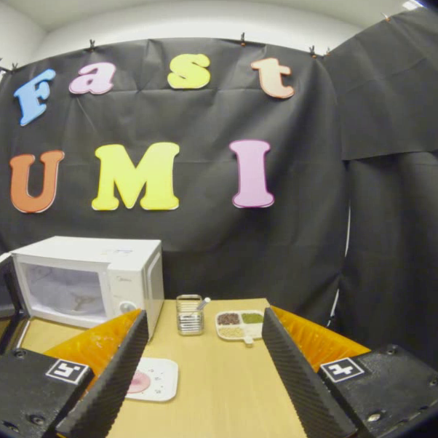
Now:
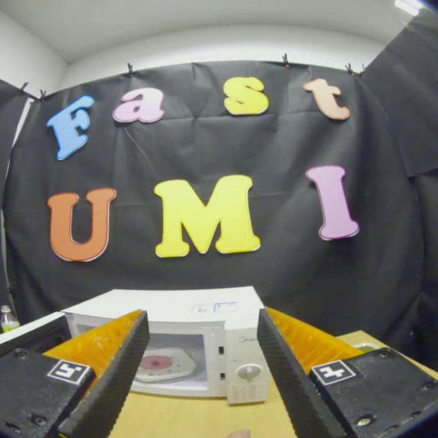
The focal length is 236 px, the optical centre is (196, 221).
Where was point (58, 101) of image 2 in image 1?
[26, 73]
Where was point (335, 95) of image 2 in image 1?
[283, 75]
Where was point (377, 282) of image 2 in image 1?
[288, 251]
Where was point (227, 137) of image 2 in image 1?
[164, 108]
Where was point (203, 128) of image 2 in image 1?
[144, 100]
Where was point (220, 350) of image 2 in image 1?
[108, 287]
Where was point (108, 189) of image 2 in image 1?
[58, 151]
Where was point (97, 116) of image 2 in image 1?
[57, 87]
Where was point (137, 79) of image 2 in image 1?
[96, 54]
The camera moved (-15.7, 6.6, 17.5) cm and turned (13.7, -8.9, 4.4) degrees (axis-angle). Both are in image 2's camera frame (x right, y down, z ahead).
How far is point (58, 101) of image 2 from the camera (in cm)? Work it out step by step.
In image 1: (26, 73)
Lens distortion: too large to triangulate
Depth ≈ 106.0 cm
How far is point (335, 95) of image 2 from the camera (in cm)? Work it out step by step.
In image 1: (283, 75)
Lens distortion: too large to triangulate
Depth ≈ 93.2 cm
